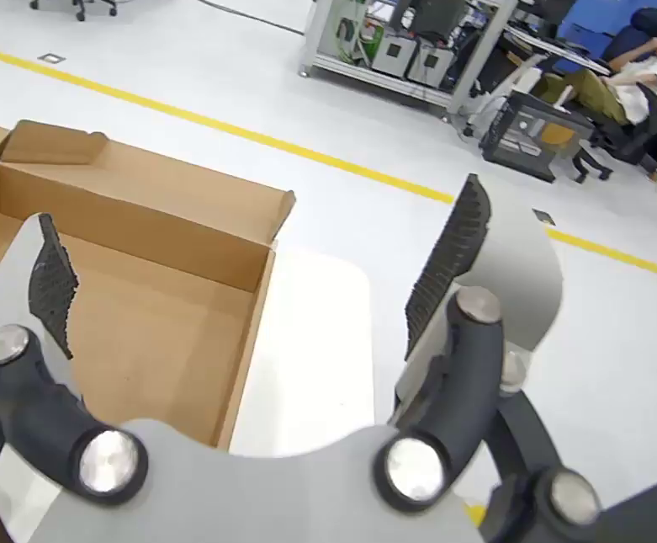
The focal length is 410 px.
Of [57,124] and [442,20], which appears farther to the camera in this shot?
[442,20]

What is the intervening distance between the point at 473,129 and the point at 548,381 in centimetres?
196.0

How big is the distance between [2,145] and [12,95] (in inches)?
72.26

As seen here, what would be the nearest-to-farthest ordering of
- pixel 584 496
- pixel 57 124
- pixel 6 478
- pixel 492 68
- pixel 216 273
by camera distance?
pixel 584 496, pixel 6 478, pixel 216 273, pixel 57 124, pixel 492 68

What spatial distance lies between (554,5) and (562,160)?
1.088 meters

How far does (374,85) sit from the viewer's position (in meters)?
3.079

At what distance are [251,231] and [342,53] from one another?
286.1 cm

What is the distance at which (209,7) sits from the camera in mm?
3318

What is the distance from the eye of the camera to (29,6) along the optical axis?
2.299m

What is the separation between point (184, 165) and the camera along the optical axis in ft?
2.005

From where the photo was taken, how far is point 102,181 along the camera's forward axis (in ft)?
1.377

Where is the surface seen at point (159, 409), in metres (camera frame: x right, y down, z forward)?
(-0.141, 0.113, 0.335)

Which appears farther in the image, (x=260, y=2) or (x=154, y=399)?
(x=260, y=2)

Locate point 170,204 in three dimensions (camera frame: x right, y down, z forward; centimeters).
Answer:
(-18.9, -7.5, 44.5)

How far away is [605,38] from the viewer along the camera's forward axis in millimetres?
3512

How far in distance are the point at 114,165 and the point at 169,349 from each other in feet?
1.176

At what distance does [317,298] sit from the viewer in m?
0.483

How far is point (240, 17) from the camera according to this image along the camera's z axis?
3.358 metres

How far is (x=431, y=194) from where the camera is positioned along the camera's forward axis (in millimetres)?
2187

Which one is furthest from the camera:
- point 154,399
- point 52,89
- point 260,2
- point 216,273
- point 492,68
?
point 260,2

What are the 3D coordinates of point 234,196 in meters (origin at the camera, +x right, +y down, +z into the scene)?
(-0.154, -0.113, 0.609)

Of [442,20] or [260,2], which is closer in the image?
[442,20]

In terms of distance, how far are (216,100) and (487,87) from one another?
2039 millimetres
